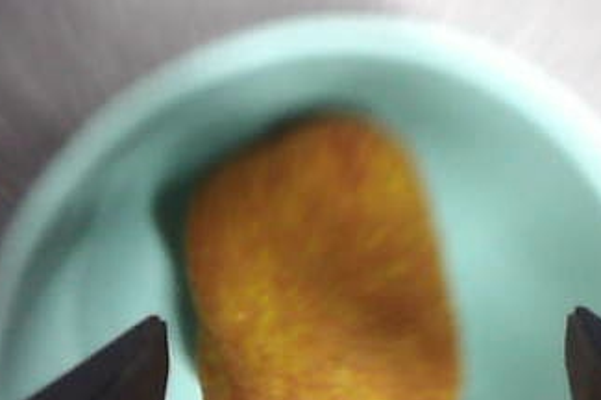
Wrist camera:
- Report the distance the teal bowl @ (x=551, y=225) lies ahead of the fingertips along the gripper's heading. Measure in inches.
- About 2.1 inches, forward only.
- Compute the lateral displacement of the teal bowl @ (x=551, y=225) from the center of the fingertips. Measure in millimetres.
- Maybe 37 millimetres right.
